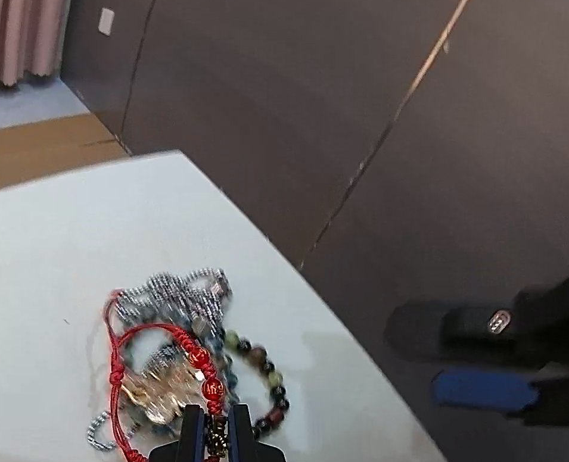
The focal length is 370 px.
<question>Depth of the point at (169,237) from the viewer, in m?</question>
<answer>Around 0.219 m.</answer>
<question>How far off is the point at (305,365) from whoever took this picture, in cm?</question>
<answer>Around 19.0 cm.</answer>
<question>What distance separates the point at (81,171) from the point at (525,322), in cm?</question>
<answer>Around 26.8 cm.</answer>
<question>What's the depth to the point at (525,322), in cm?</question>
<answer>Around 8.2 cm.</answer>
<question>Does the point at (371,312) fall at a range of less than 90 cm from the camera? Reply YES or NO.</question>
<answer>YES.</answer>
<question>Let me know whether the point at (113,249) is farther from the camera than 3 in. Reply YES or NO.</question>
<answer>YES.</answer>
